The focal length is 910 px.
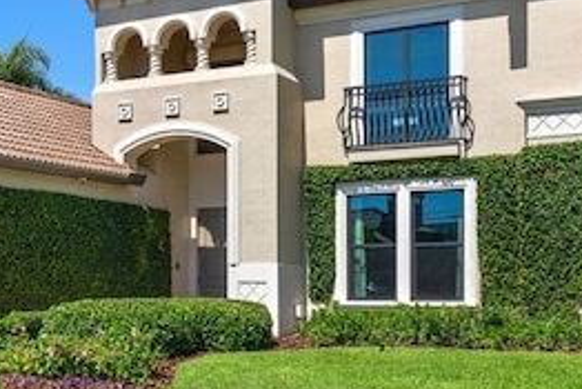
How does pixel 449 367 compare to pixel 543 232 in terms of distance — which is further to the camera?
pixel 543 232

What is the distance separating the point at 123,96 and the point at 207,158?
2.73 meters

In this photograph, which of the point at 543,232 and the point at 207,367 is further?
the point at 543,232

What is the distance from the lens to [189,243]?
2257 centimetres

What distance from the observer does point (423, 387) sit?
1154 centimetres

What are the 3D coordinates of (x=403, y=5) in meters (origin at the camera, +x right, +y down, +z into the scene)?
(2.26, -3.87, 19.93)

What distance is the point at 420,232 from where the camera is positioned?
19440 mm

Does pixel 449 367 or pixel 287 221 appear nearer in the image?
pixel 449 367

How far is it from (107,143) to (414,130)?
687 cm

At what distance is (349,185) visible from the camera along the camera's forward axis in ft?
65.6

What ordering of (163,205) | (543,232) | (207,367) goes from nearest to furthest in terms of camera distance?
(207,367), (543,232), (163,205)

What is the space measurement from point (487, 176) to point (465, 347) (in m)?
3.89

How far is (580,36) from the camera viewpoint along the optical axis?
18.1m

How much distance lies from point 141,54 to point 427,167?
7469mm

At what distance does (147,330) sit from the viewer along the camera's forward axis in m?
14.1

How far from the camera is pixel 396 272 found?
63.8 feet

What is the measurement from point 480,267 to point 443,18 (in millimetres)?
5171

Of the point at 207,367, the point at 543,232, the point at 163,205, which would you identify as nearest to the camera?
the point at 207,367

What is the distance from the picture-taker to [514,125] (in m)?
19.0

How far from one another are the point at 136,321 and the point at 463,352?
5.23m

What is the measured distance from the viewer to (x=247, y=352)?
612 inches

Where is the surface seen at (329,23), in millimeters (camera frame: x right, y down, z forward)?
(776, -3661, 20501)

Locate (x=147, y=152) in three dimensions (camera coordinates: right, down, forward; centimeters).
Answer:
(-340, -100, 2145)
